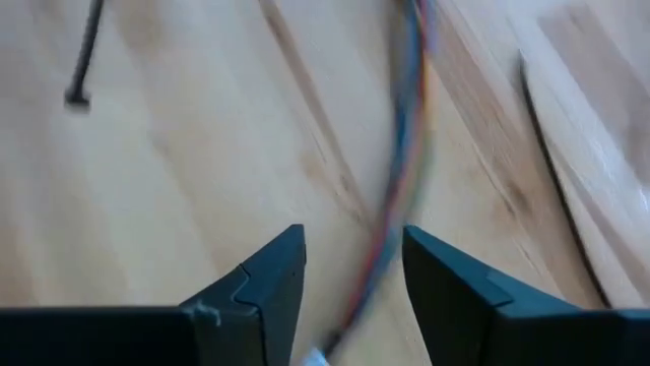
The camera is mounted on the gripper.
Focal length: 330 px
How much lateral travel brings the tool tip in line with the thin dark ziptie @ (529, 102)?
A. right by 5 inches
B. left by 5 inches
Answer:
A. right by 5 inches
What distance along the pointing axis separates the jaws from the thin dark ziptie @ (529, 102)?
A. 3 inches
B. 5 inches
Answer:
B. 5 inches
